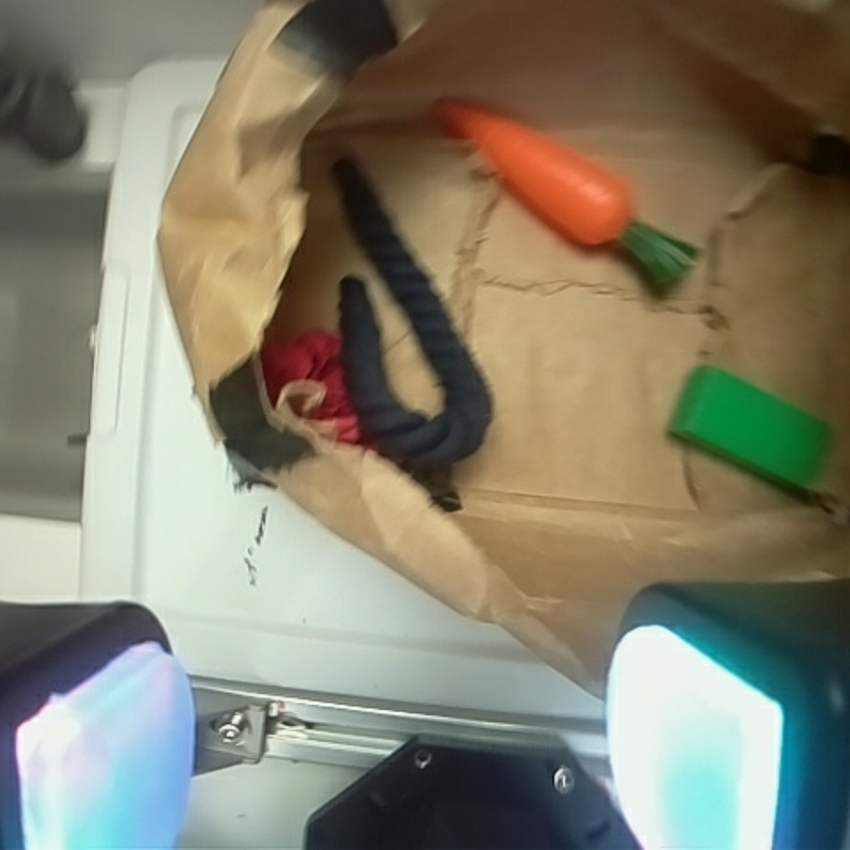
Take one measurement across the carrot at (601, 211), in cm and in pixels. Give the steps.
True size ≈ 12.8 cm
Edges: (435, 114), (691, 265)
Size in pixels = sqrt((691 - 435)^2 + (265 - 114)^2) = 297 px
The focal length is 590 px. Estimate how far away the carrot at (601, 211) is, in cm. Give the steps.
Depth = focal length * true size / size in pixels = 590 * 12.8 / 297 = 25.4 cm
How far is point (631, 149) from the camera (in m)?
0.25
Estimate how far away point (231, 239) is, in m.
0.17
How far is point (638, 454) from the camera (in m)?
0.25
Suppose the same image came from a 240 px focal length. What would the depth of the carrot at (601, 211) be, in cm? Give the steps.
Depth = focal length * true size / size in pixels = 240 * 12.8 / 297 = 10.3 cm
